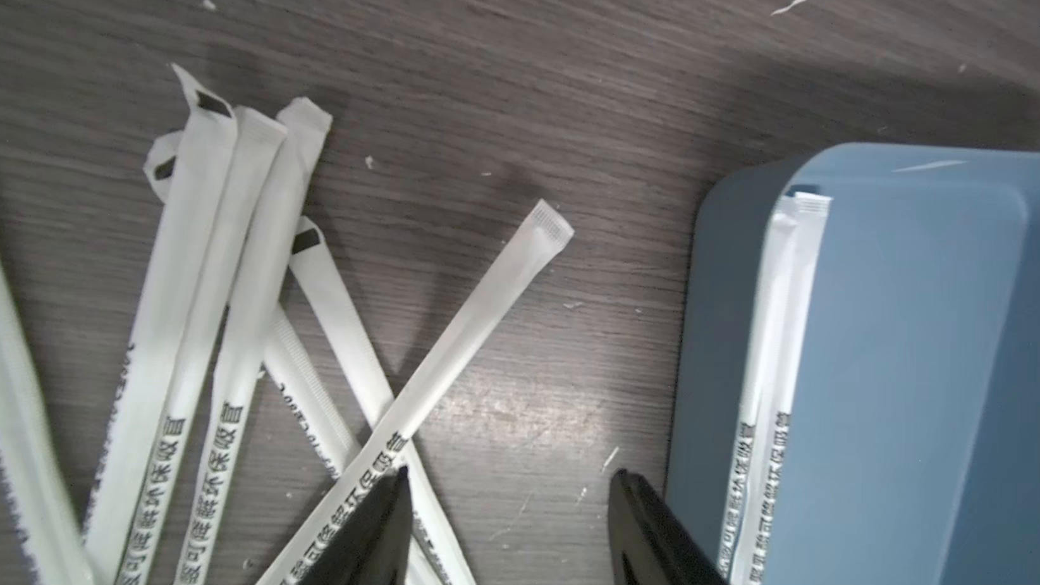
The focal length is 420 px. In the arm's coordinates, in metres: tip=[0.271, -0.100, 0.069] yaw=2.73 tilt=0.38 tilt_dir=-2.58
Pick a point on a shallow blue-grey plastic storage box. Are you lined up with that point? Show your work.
Shallow blue-grey plastic storage box: at (936, 517)
Going straight down, the gripper lands at: (463, 389)
Offset right in the image ≈ 0.230 m
Offset up in the image ≈ -0.081 m
Image right, in the arm's axes = (cos(yaw), sin(yaw)) = (cos(2.73), sin(2.73)) = (-0.916, 0.400)
Image up, in the arm's axes = (-sin(yaw), cos(yaw)) = (-0.400, -0.916)
Move = offset right * image right + offset up * image up = 0.230 * (-0.916, 0.400) + (-0.081) * (-0.400, -0.916) = (-0.178, 0.166) m
Goal = tip + move = (0.271, -0.100) + (-0.178, 0.166) = (0.093, 0.066) m
Length of the move = sqrt((-0.178)^2 + 0.166^2) = 0.243 m
Lined up (within 0.02 m)? 0.243 >= 0.02, so no
